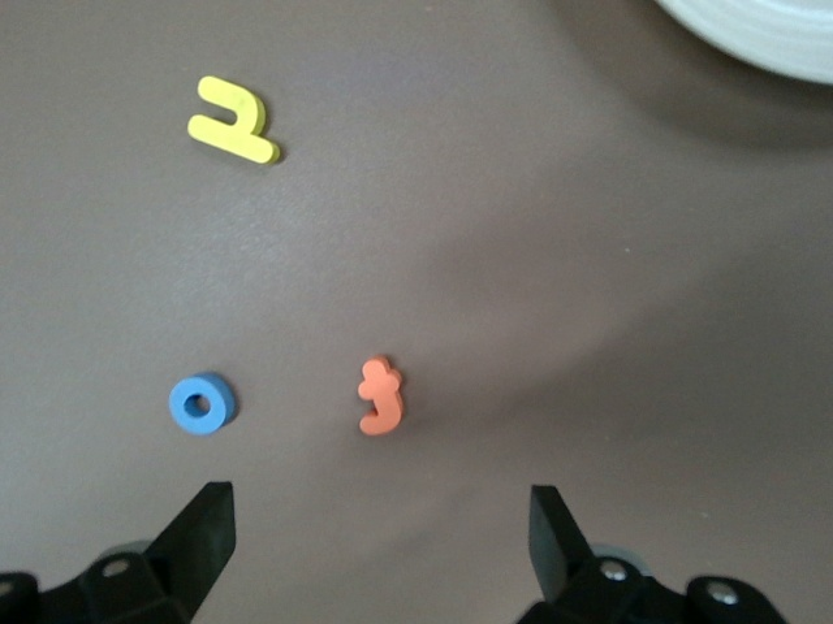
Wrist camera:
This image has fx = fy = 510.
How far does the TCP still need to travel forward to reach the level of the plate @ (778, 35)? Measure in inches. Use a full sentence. The fingertips would draw even with the plate @ (778, 35) after a forward move of 0.4 in.
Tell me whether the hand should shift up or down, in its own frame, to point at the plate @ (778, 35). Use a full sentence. For pointing at the plate @ (778, 35), the required vertical shift in the gripper frame is up.
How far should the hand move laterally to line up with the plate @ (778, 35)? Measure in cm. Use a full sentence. The left/right gap between the gripper fingers and the plate @ (778, 35) measures 12.4 cm right.
